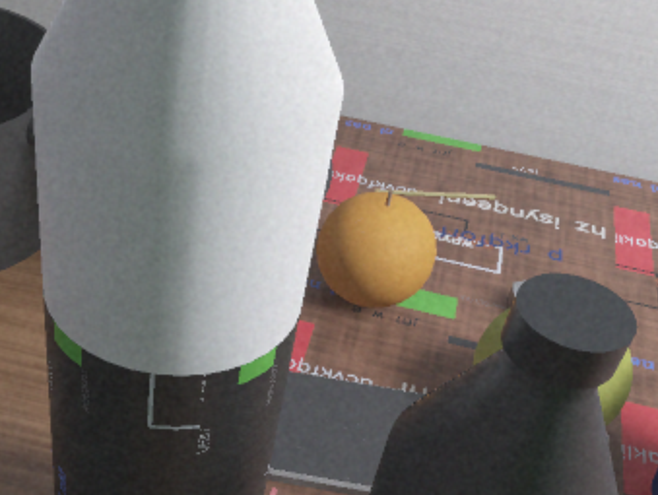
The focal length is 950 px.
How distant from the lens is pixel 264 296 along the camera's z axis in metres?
0.280

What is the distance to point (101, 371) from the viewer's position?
0.288 meters

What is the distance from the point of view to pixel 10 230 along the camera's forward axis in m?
0.530

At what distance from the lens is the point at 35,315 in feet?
1.693

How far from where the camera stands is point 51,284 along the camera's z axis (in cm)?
28.7

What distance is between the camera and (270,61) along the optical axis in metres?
0.243

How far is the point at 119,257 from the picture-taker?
25.9cm

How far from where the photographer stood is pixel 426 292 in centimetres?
59.0
